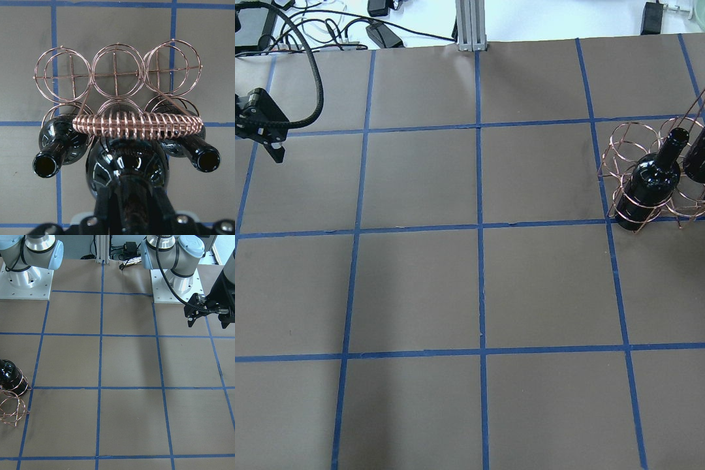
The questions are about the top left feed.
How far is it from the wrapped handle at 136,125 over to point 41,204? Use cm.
44.3 centimeters
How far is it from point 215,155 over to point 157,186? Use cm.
8.6 centimeters
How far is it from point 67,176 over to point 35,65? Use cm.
24.8 centimeters
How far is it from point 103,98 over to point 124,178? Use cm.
32.2 centimeters
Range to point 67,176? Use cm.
50.0 centimeters
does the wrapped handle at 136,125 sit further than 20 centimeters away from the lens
No
